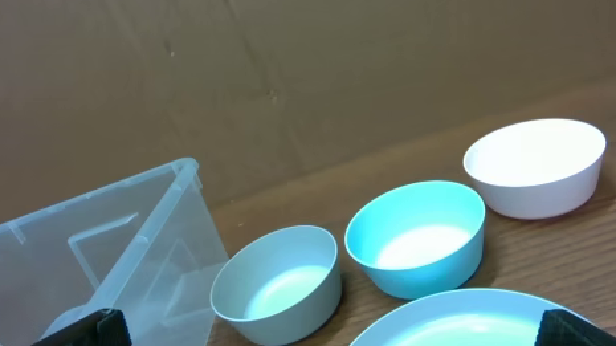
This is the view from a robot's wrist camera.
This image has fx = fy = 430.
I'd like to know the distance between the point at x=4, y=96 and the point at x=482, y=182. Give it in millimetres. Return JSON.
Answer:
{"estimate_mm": 646}
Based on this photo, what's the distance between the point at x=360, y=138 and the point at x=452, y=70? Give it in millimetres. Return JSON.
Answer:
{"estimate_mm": 154}
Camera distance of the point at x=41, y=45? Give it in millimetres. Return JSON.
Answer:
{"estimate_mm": 588}
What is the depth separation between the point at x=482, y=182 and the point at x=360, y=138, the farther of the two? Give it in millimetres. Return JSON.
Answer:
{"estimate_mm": 246}
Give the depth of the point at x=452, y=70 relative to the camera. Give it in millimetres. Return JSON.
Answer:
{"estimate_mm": 566}
